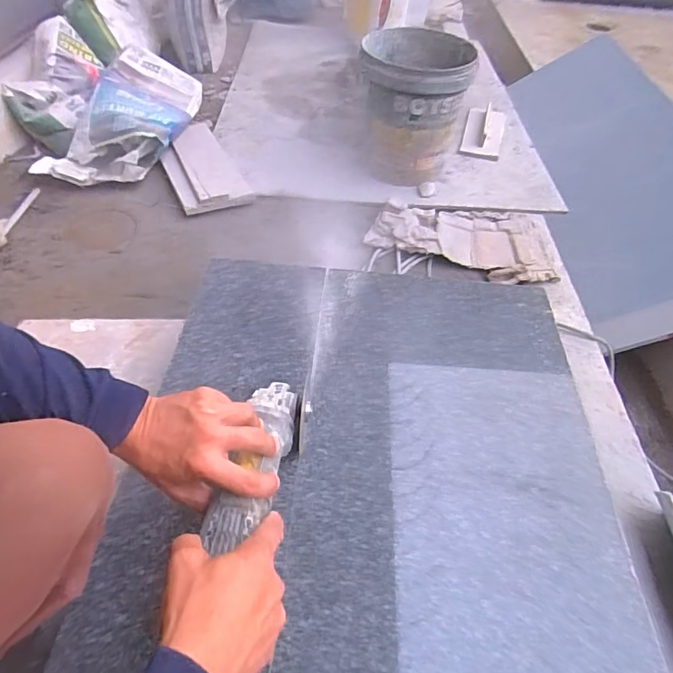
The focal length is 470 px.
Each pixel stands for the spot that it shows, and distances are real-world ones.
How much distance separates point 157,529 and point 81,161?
114.3 centimetres

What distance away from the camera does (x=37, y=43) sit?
1.417 meters

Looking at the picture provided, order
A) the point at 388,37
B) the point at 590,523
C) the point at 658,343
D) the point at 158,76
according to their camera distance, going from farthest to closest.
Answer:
the point at 158,76
the point at 388,37
the point at 658,343
the point at 590,523

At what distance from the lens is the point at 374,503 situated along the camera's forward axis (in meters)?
0.553

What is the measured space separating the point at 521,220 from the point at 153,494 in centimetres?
112.7

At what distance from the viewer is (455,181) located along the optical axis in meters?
1.380

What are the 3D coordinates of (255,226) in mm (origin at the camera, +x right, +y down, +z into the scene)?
(-208, -282, 1190)

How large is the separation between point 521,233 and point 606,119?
1027mm

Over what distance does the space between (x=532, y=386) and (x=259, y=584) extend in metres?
0.491

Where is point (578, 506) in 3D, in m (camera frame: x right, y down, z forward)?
(0.293, 0.206, 0.565)

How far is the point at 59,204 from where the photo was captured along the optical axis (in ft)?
4.104

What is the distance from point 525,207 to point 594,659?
3.686ft

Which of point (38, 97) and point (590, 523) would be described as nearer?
point (590, 523)

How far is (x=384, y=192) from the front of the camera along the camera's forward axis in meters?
1.311

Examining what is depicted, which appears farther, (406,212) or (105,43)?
(105,43)

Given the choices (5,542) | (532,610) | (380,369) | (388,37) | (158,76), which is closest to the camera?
(5,542)

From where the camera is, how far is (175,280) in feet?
3.499

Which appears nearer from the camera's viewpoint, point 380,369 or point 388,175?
point 380,369

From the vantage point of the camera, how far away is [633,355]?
117.9 centimetres

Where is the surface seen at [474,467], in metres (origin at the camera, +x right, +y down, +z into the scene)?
(0.175, 0.166, 0.590)

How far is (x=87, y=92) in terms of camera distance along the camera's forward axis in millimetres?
1361

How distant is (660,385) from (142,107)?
1.564 metres

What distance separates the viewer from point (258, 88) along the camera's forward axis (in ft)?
5.738
